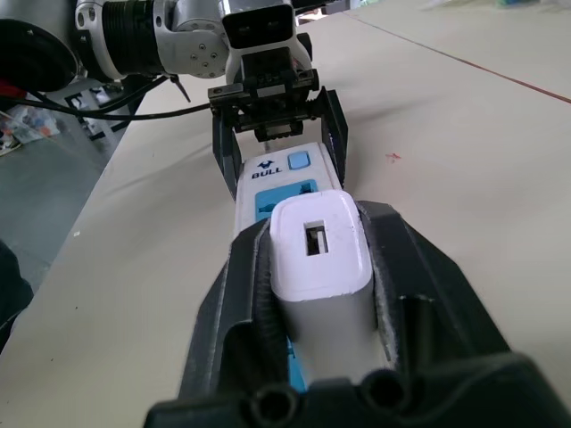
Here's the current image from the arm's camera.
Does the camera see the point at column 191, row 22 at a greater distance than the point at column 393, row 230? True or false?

true

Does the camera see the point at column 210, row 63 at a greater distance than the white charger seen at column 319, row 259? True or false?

true

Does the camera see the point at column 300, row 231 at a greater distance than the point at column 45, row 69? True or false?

false

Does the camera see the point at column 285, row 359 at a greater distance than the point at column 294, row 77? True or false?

false

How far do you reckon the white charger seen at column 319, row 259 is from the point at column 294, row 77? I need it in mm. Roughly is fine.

around 180 millimeters

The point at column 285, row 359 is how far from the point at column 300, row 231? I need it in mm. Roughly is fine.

around 30 millimeters

